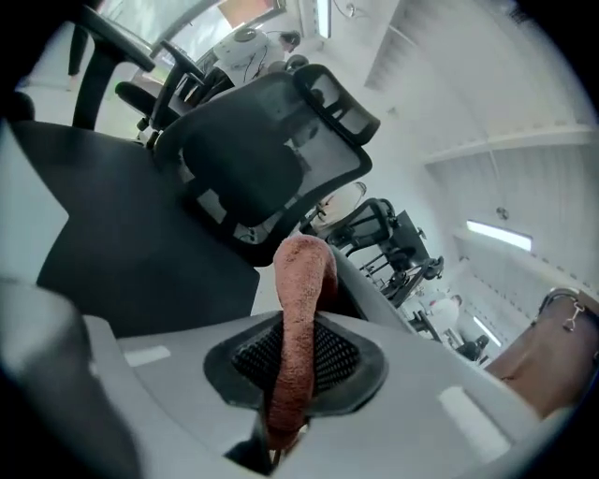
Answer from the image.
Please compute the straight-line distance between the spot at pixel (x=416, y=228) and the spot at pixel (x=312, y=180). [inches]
Somewhere around 116.3 inches.
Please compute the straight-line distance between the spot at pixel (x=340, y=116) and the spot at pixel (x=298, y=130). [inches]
Somewhere around 7.2 inches.
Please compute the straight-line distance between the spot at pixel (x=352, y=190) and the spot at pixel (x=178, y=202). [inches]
Somewhere around 54.1 inches.
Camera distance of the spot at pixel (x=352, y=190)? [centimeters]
About 130.2 centimeters from the camera.
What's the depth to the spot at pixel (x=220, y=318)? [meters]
Close to 0.162 meters.
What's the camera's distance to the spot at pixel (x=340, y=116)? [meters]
Roughly 0.396 meters.
